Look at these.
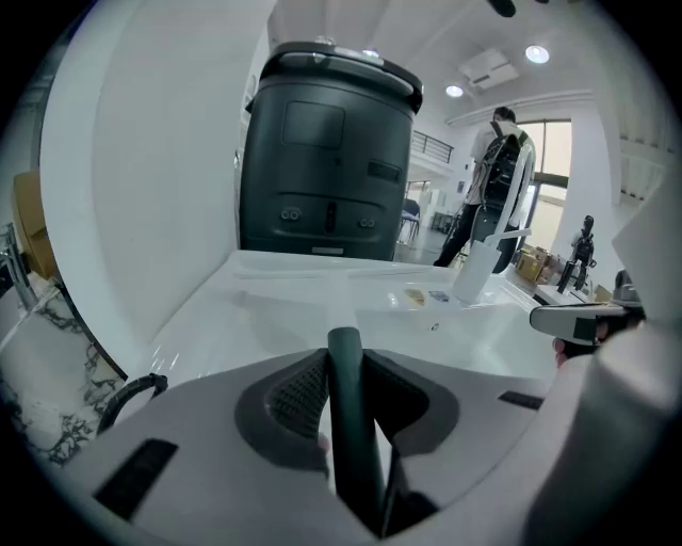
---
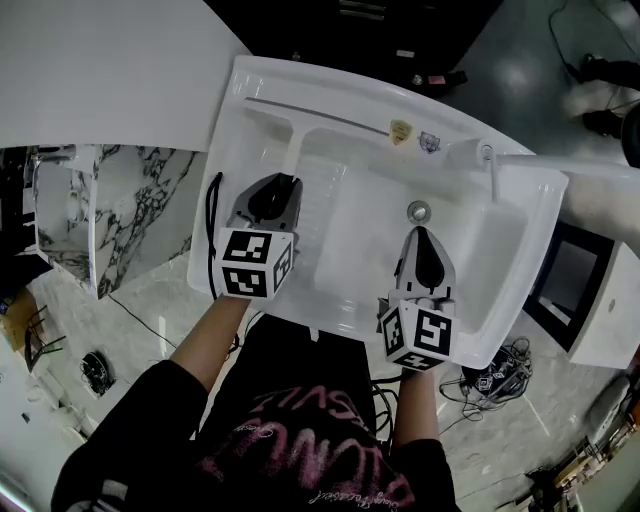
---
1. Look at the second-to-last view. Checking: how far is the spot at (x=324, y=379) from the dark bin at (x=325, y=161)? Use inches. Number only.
18
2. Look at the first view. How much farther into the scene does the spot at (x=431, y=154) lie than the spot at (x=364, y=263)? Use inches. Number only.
166
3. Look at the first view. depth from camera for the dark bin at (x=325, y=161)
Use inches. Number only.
15
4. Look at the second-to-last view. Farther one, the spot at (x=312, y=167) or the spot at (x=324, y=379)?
spot at (x=312, y=167)
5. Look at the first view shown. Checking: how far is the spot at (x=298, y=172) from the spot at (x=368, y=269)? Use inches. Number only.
12
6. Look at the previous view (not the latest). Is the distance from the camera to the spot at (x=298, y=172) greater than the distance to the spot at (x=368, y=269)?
yep
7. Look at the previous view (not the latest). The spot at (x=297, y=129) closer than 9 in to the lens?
nope
